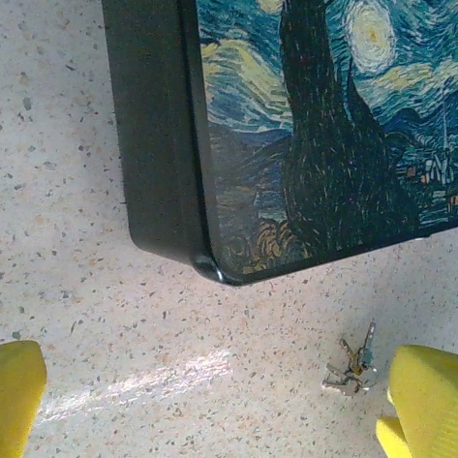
Input: Distance and direction, both horizontal and vertical, from the gripper's aim to the painted box seen at (338, 126) (inches)?
Output: 1.9 to the right, then 1.6 up
Input: Ignoring left-right and up-down, how far ahead of the fingers along the gripper's pointing direction is the painted box seen at (338, 126) (inches)? Leave out the unit.
Output: 3.2
